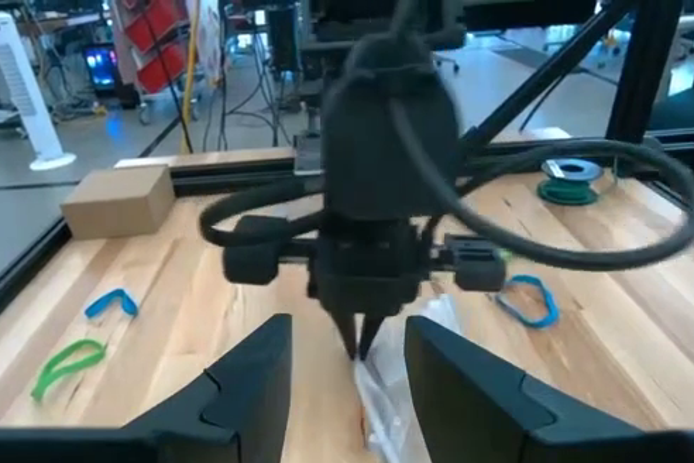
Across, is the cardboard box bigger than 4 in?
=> Yep
